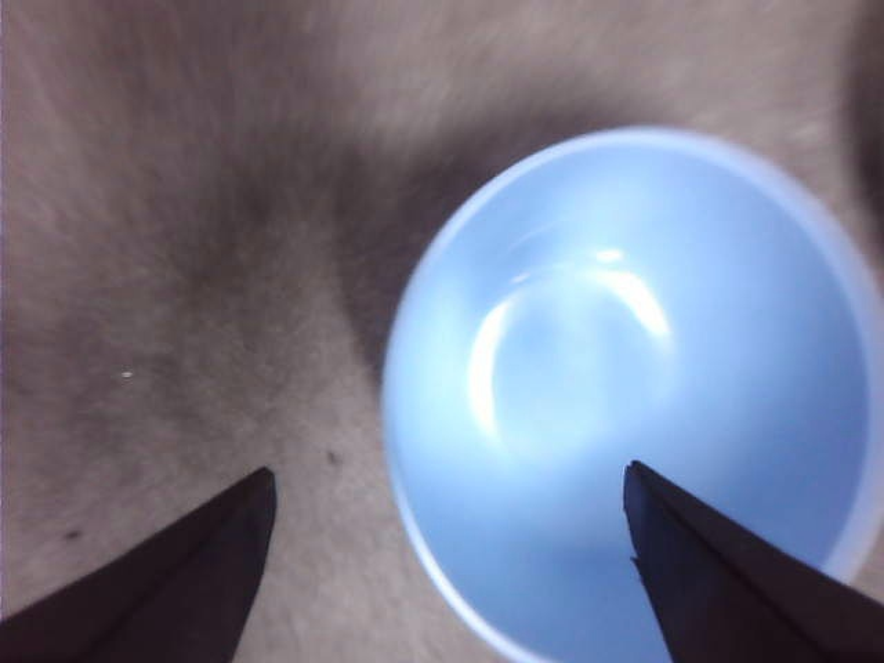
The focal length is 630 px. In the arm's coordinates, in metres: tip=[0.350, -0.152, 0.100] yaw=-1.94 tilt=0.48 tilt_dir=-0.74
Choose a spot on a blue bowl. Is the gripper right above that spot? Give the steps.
Blue bowl: pixel (640, 296)
Going straight down, the gripper lands at: (429, 461)
Offset right in the picture ≈ 0.071 m
Offset up in the picture ≈ 0.047 m
Picture right, in the arm's axes = (cos(yaw), sin(yaw)) = (cos(-1.94), sin(-1.94)) = (-0.361, -0.933)
Picture up, in the arm's axes = (-sin(yaw), cos(yaw)) = (0.933, -0.361)
Move = offset right × picture right + offset up × picture up = 0.071 × (-0.361, -0.933) + 0.047 × (0.933, -0.361) = (0.018, -0.083) m
Goal = tip + move = (0.350, -0.152) + (0.018, -0.083) = (0.368, -0.235) m
Distance to move = √(0.018² + (-0.083)²) = 0.085 m
Lined up (within 0.02 m)? 0.085 ≥ 0.02, so no
